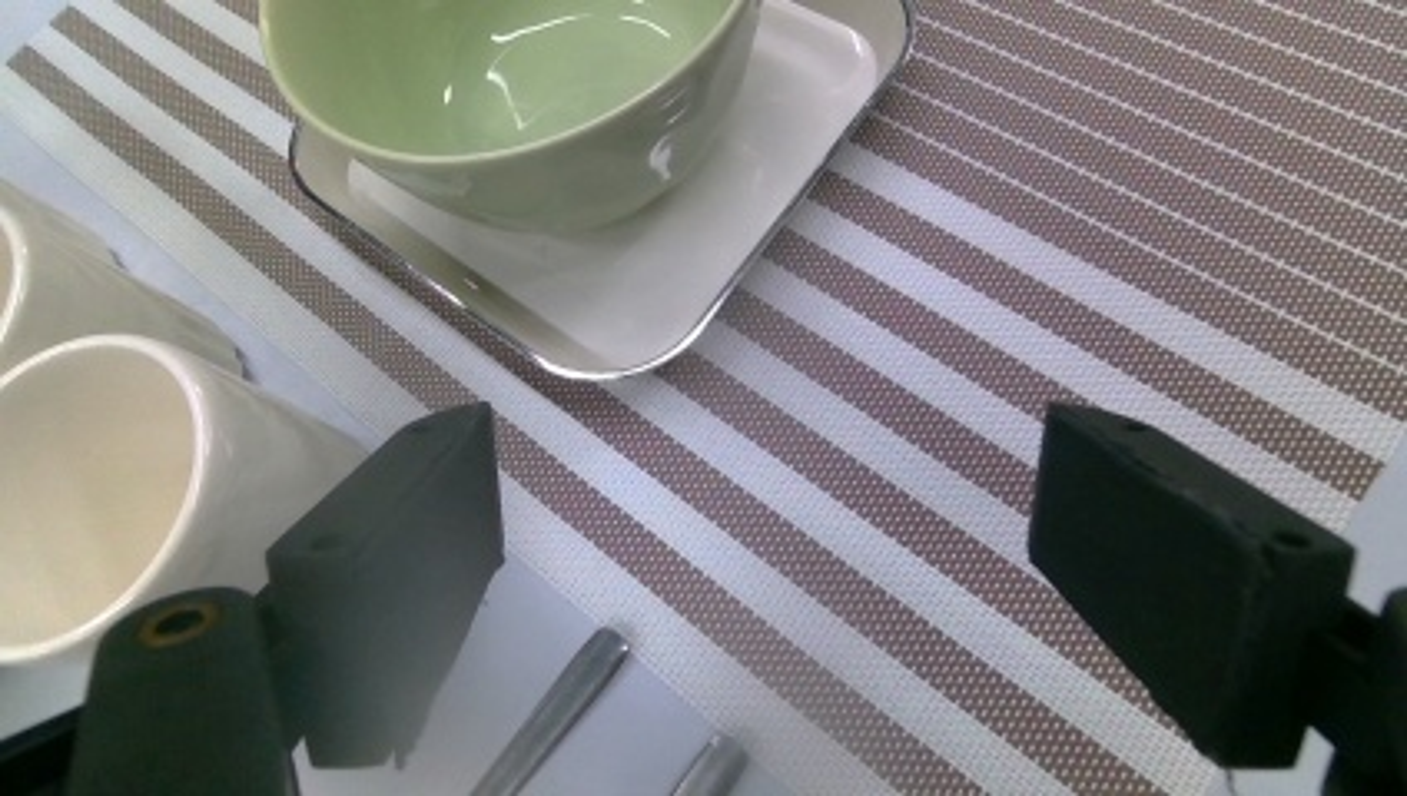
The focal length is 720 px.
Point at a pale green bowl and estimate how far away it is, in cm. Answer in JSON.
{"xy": [535, 107], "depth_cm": 22.1}
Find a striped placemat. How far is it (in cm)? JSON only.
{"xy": [1096, 223], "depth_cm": 19.3}
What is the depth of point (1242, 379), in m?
0.174
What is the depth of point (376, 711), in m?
0.071
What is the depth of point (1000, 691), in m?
0.160
